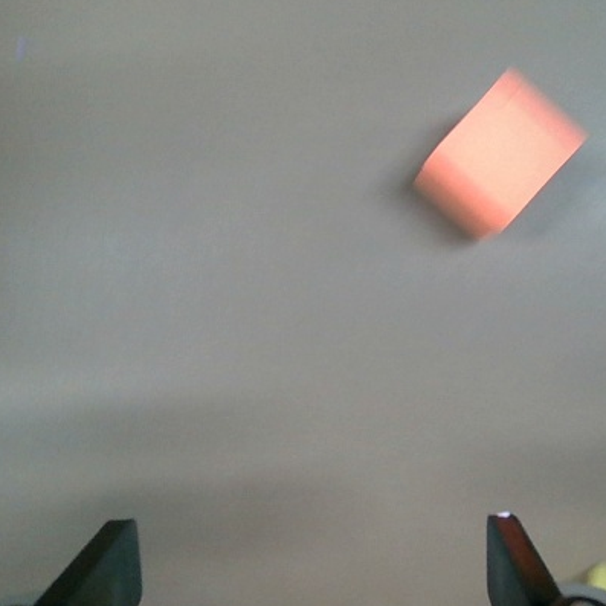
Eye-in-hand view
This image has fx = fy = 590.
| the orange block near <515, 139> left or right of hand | Right |
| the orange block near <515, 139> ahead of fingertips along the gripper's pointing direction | 187 mm |
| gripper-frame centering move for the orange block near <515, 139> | Right 104 mm, up 135 mm |
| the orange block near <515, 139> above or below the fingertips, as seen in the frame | Above |
